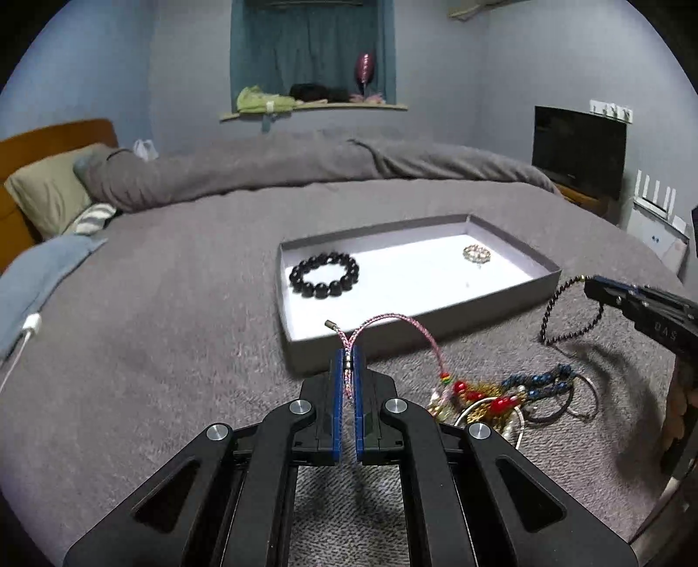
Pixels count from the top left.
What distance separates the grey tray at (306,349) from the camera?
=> 7.2 in
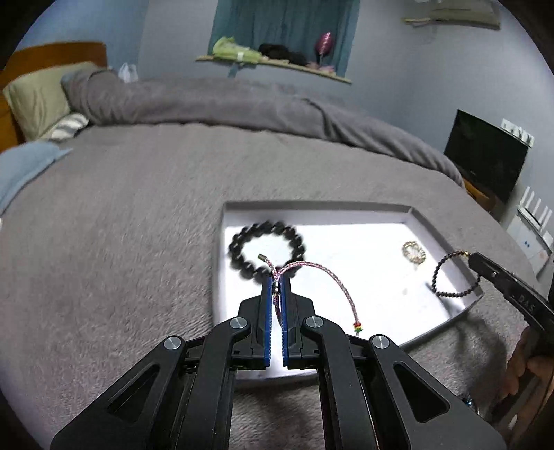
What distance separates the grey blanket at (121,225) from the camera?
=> 8.5 in
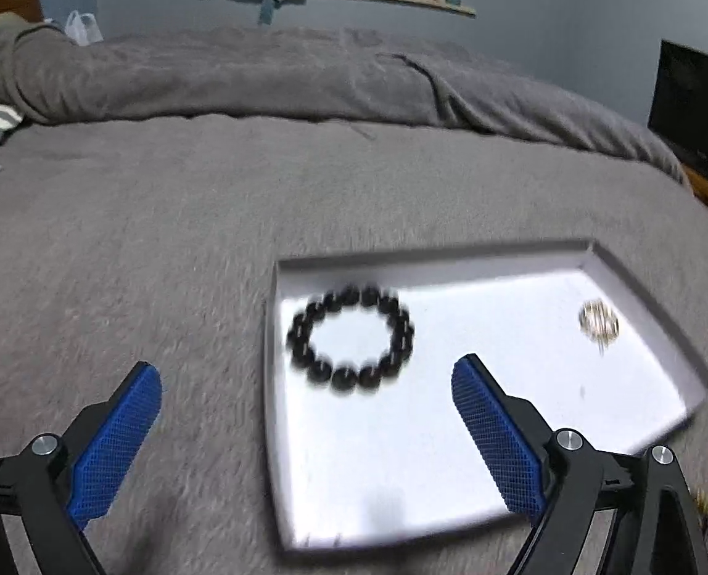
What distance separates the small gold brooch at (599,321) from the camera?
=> 10.6 in
